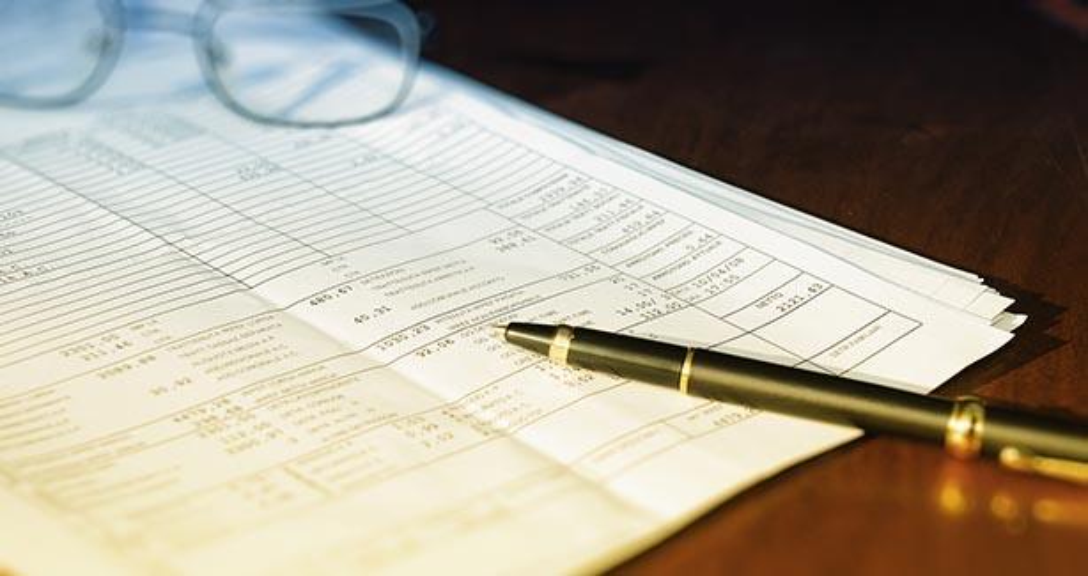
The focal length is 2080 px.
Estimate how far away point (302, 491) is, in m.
0.356
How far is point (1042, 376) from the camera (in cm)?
39.6
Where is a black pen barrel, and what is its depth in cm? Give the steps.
Position in the image: (817, 396)
Endpoints: (691, 371), (947, 420)
Size in pixels = sqrt((947 - 691)**2 + (420 - 371)**2) = 261 px
Actual size ~ 4.7 cm
Distance from the camera = focal length * actual size / size in pixels = 2080 * 4.7 / 261 = 37.5 cm
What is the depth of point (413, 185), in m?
0.492
